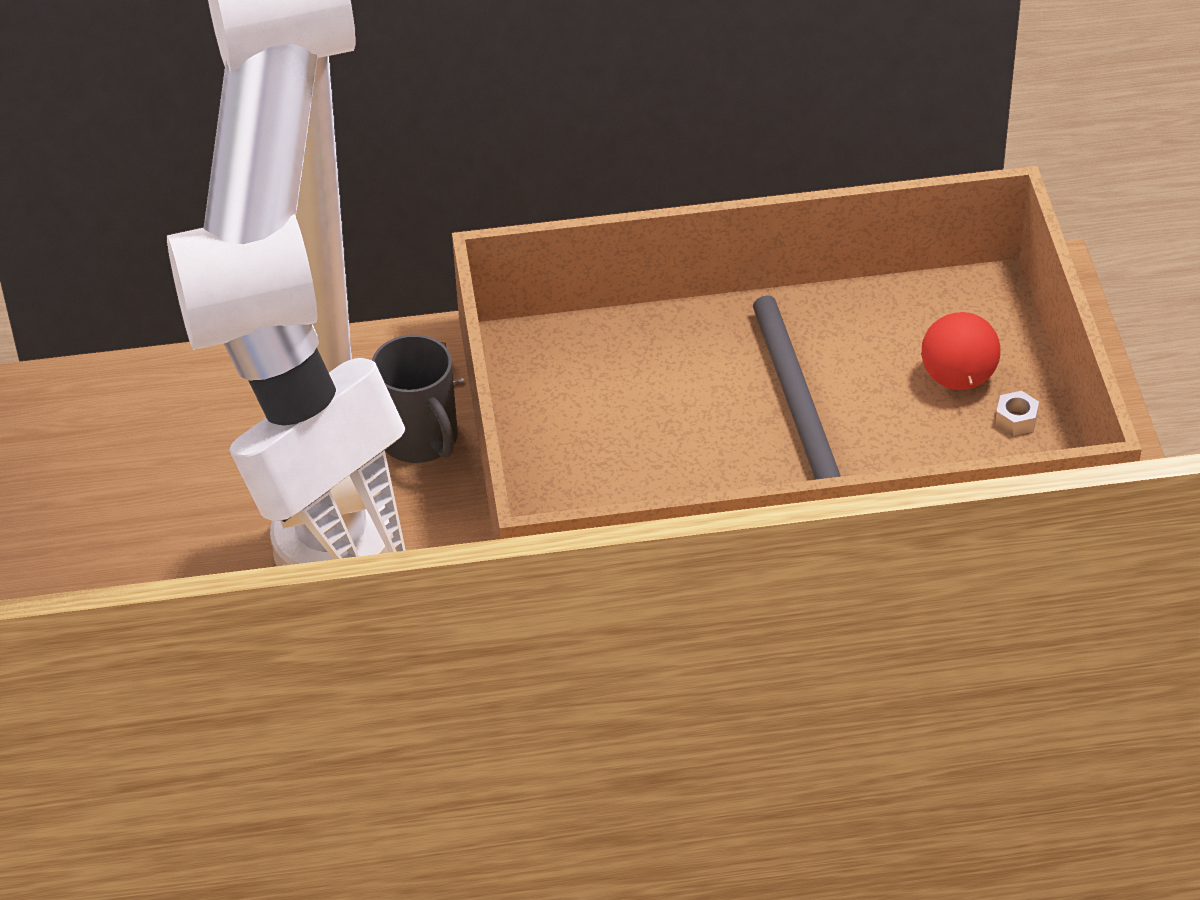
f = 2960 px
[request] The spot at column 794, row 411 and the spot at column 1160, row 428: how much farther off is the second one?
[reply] 0.94 m
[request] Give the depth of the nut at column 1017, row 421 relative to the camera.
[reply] 2.91 m
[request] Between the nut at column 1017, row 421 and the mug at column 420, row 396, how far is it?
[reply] 0.59 m
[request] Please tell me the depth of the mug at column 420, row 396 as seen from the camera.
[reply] 2.86 m
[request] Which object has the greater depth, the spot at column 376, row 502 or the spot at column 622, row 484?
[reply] the spot at column 622, row 484
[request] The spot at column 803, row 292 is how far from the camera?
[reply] 3.07 m
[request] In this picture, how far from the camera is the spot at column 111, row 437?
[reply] 2.96 m
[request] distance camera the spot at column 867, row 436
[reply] 2.93 m
